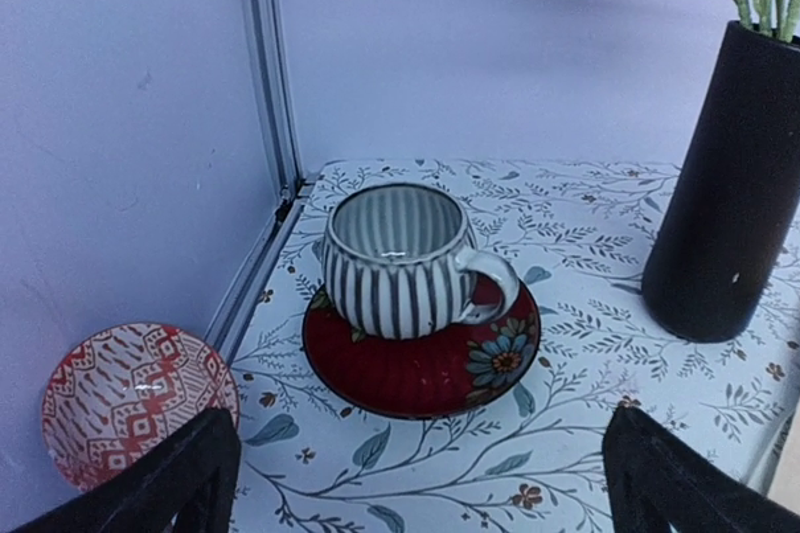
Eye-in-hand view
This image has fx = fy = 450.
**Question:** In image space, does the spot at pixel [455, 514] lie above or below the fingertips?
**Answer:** Below.

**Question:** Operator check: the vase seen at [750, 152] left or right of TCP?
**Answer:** right

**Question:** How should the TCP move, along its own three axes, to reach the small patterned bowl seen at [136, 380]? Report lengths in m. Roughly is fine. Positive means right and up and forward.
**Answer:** -0.18, -0.11, 0.10

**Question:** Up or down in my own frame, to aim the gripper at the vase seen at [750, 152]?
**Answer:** up

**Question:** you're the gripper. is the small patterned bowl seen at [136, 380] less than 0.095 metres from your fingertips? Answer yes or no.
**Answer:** No.

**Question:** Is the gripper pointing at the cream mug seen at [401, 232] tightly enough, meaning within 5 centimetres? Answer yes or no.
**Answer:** No.

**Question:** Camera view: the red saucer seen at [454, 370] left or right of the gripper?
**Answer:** right

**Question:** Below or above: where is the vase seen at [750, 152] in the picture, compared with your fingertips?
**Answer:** Above.

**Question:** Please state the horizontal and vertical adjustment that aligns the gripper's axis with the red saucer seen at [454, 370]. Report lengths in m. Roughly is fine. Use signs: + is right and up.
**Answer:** 0.02, -0.12

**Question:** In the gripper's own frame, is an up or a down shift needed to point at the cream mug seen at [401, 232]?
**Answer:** down

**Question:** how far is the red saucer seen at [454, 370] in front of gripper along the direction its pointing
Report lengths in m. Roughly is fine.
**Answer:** 0.14

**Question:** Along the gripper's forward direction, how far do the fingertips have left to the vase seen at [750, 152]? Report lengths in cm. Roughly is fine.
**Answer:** 14

